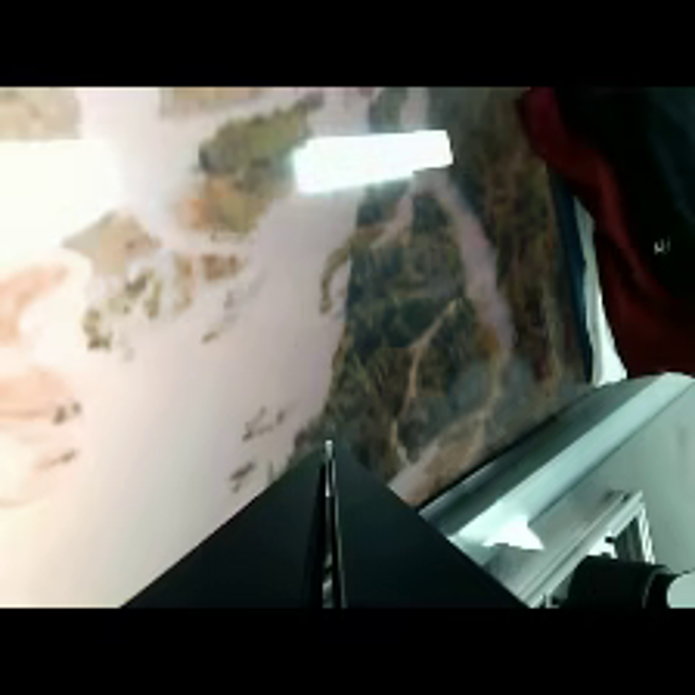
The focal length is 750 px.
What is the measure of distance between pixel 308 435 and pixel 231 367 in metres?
0.08

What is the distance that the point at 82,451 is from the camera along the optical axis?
407 mm

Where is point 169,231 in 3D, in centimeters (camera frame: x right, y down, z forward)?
(-9.4, -7.8, 45.3)

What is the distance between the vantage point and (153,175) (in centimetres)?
44.7

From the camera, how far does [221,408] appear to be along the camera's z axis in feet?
1.56

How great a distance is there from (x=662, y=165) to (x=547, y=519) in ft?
1.15

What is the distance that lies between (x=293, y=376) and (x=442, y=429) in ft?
0.58

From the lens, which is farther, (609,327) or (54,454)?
(609,327)

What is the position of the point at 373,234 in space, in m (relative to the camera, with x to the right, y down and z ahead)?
(0.039, -0.098, 0.587)

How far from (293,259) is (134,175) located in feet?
0.43

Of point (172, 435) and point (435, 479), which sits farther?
point (435, 479)

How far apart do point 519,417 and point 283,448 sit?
309 mm

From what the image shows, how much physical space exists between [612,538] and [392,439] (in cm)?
33.0

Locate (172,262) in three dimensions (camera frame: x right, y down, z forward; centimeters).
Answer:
(-9.3, -5.9, 45.5)

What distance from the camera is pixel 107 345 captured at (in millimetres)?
421

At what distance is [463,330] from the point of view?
668 millimetres

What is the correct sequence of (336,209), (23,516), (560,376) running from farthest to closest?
(560,376) > (336,209) > (23,516)

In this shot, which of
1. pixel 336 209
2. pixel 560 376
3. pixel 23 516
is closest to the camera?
pixel 23 516

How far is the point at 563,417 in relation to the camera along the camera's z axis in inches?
31.23

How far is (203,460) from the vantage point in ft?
1.52

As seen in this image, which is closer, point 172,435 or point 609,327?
point 172,435

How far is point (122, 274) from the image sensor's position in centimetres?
43.0

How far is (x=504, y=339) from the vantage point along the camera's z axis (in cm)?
71.4
